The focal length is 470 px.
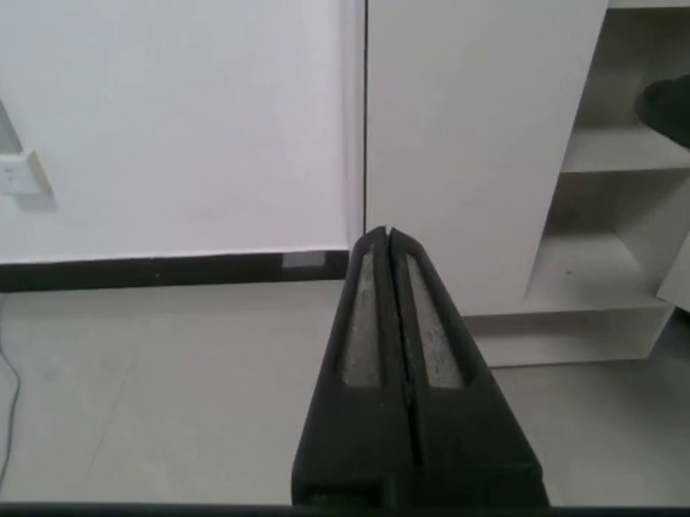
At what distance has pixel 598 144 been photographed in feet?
1.99

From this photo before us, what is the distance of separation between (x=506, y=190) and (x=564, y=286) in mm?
211

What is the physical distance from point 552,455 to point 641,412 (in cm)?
16.3

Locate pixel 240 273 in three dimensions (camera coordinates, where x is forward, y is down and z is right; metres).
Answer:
(0.803, 0.026, -0.179)

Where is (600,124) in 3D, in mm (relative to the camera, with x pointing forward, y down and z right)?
(651, -188, 356)

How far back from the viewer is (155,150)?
2.229 ft

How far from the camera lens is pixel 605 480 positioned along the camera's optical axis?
0.57 m

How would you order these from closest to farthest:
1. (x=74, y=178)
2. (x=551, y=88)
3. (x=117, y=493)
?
(x=551, y=88) < (x=117, y=493) < (x=74, y=178)

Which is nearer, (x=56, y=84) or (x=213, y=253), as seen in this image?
(x=56, y=84)

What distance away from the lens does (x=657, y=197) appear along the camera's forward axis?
611mm

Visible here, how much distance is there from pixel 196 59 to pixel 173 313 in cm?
39.1

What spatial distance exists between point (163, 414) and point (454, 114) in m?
0.53

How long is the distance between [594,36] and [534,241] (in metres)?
0.22

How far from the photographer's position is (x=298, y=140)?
2.247 ft

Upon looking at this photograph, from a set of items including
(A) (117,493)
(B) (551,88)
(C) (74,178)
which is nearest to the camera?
(B) (551,88)

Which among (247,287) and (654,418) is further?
(247,287)

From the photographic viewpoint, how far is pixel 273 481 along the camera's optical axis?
56.9 cm

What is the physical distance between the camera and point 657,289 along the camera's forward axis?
606mm

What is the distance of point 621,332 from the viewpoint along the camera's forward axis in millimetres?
728

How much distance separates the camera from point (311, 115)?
0.67 metres

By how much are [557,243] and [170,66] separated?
0.60 metres

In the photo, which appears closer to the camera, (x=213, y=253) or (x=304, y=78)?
(x=304, y=78)

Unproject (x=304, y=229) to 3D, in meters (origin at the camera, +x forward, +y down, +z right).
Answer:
(0.772, -0.048, -0.068)
